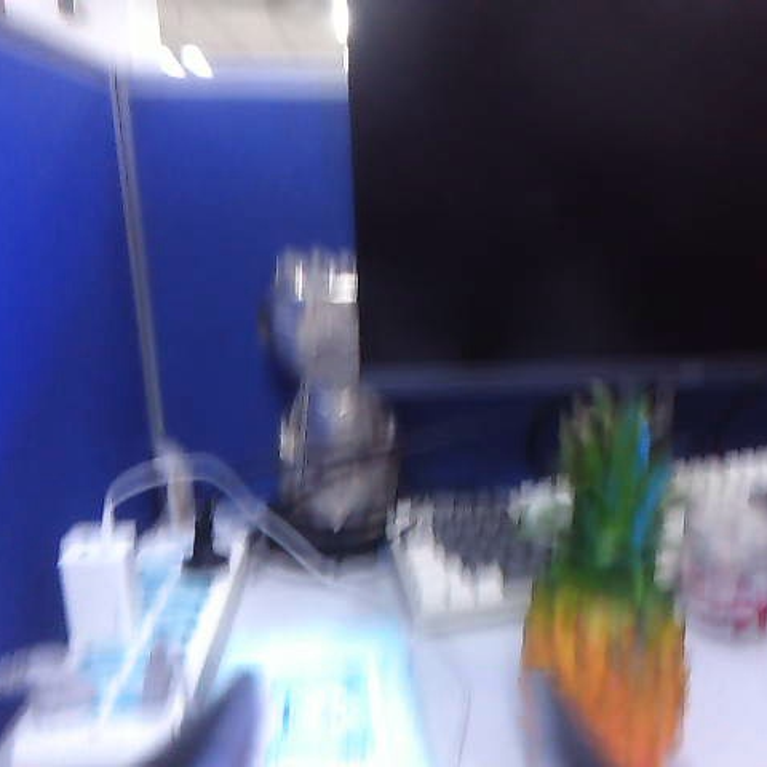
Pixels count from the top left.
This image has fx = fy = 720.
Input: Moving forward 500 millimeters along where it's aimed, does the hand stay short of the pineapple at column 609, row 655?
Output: no
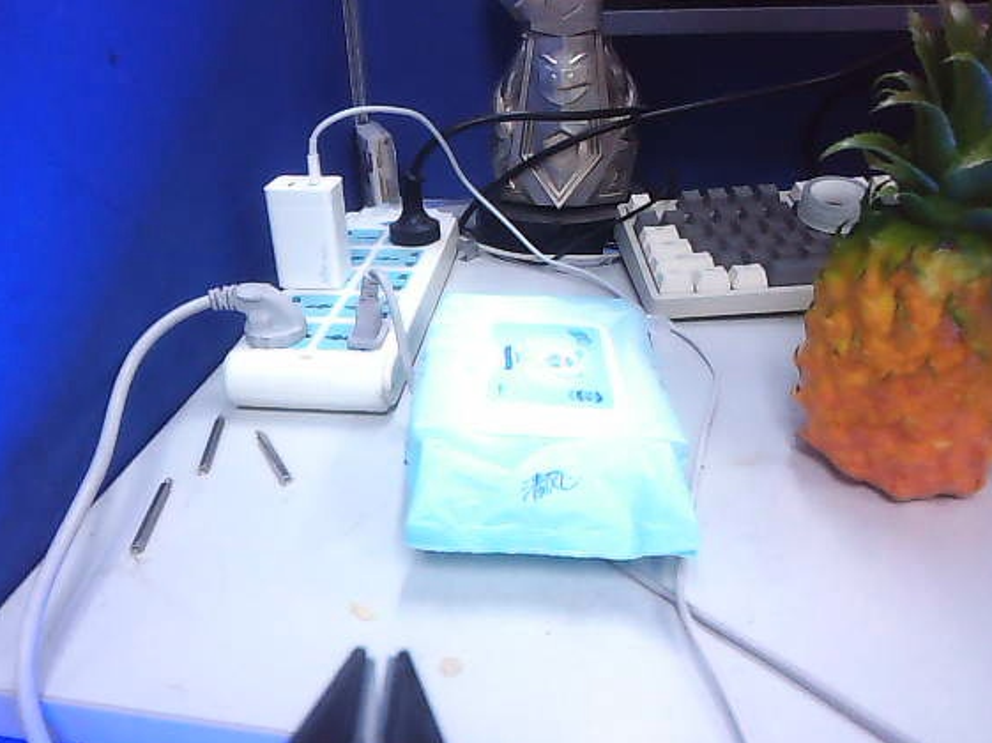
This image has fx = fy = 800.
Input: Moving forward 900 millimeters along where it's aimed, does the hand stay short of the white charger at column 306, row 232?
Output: no
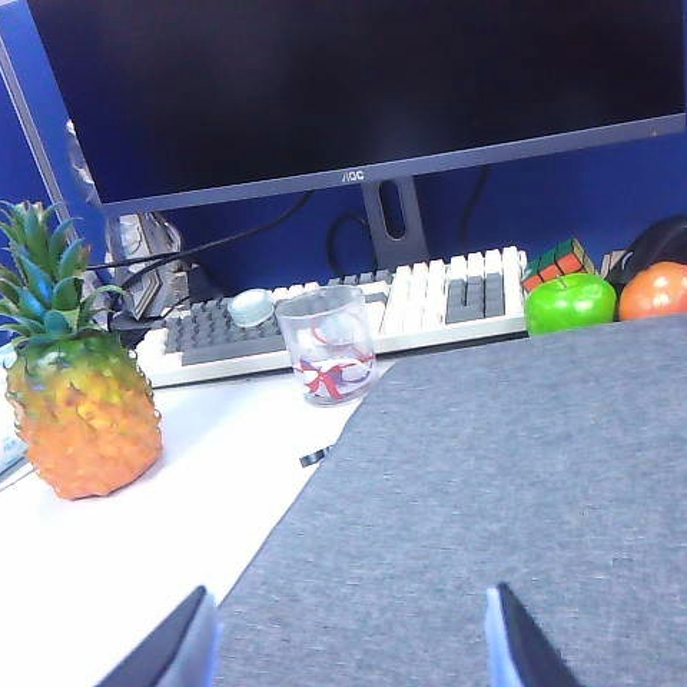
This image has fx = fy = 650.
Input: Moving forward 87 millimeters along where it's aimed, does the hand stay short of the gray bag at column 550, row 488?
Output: yes
